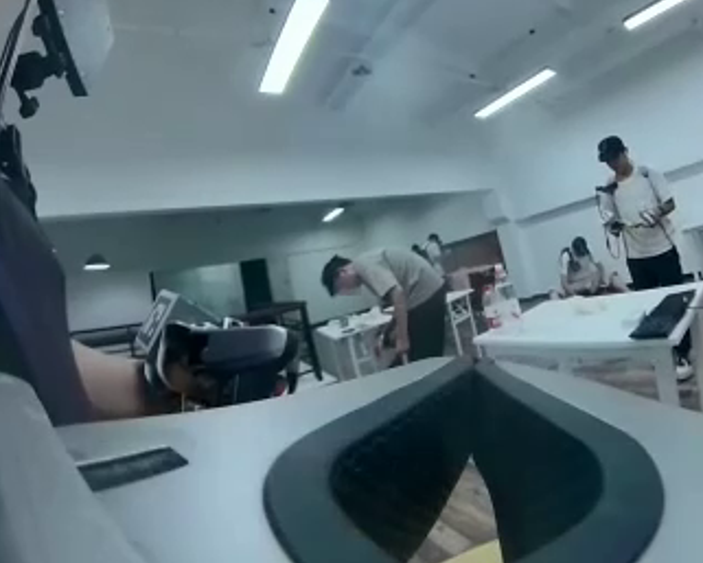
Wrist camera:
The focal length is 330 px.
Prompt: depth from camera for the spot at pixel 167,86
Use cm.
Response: The camera is 380.5 cm from the spot at pixel 167,86.

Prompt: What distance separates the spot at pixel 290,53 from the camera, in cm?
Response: Approximately 243.9 cm.

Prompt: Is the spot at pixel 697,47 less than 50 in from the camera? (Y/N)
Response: N.

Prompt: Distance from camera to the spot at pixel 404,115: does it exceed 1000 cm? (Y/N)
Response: N.

